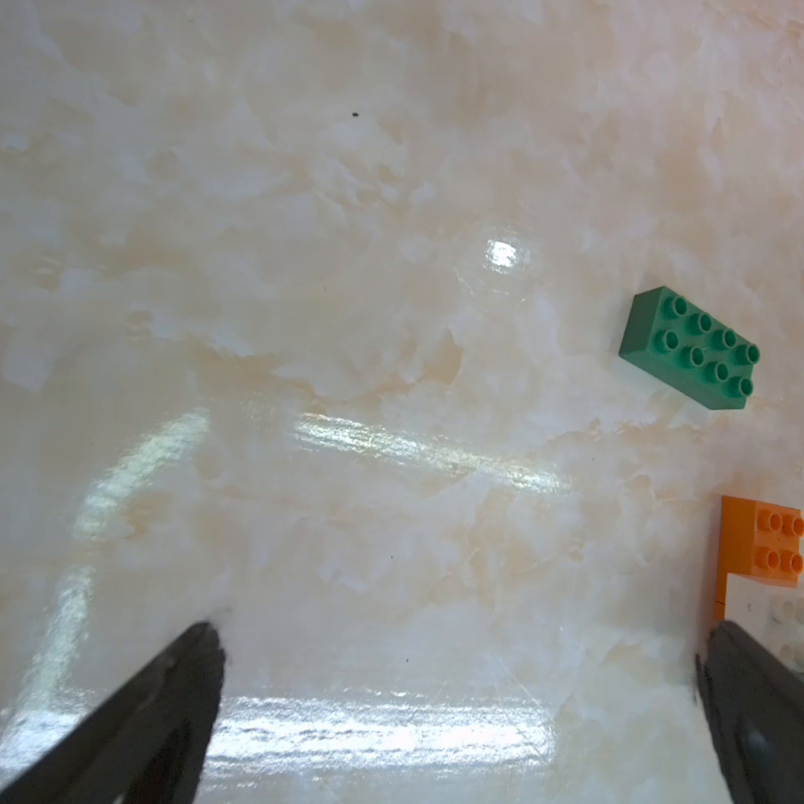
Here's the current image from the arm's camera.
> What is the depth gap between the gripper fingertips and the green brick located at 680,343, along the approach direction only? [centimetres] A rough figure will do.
~15 centimetres.
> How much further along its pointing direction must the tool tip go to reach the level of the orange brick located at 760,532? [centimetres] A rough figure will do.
~12 centimetres.
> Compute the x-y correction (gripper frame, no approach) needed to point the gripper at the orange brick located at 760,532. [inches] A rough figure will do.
5 inches to the right; 4 inches down.
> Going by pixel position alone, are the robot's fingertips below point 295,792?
No.
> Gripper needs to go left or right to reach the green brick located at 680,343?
Right.
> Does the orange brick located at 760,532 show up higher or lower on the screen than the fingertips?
Higher.
